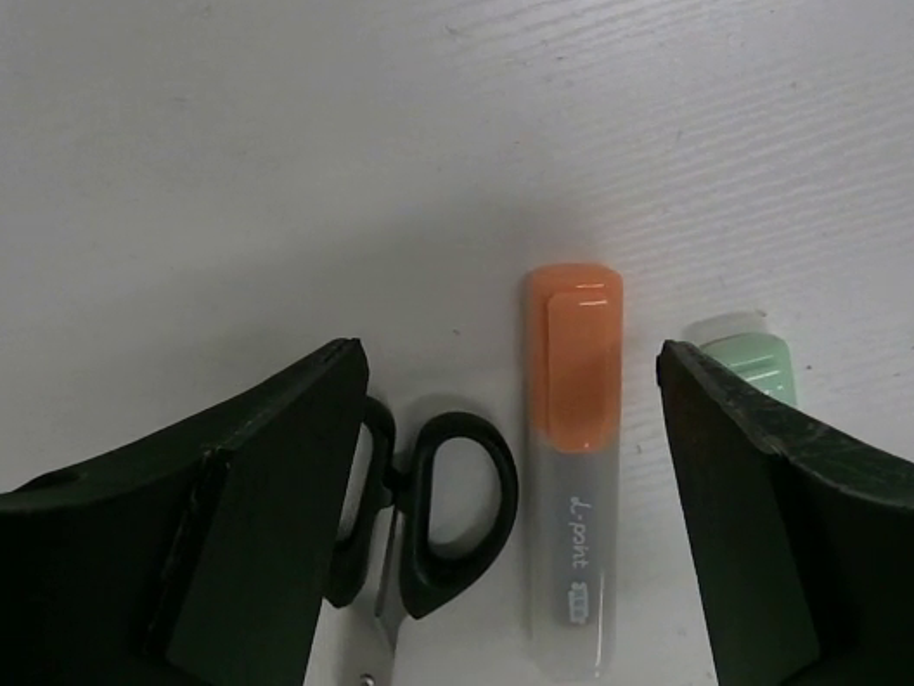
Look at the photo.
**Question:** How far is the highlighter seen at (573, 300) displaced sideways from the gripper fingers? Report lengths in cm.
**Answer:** Probably 1.4 centimetres to the right.

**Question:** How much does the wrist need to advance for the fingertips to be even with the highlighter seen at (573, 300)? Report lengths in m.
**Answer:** 0.017 metres from the fingertips.

